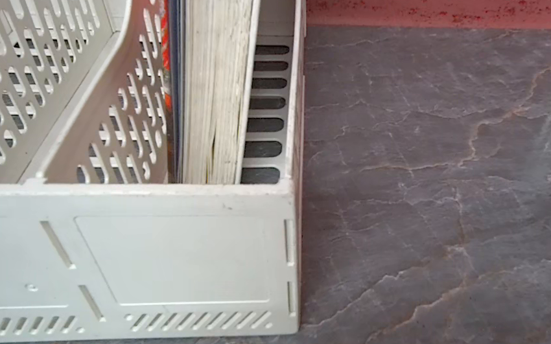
When point x=69, y=56 and point x=393, y=264 are compared by distance to the camera, the closer is point x=393, y=264.
From the viewpoint of this photo, point x=504, y=278 is 217 mm away.
From the camera's viewpoint, the closer of point x=257, y=290 and point x=522, y=177 is point x=257, y=290.
Of point x=207, y=302 and point x=549, y=54, the one farther from the camera is point x=549, y=54.
The actual distance between point x=504, y=278 and point x=69, y=56 is close to 327 mm.
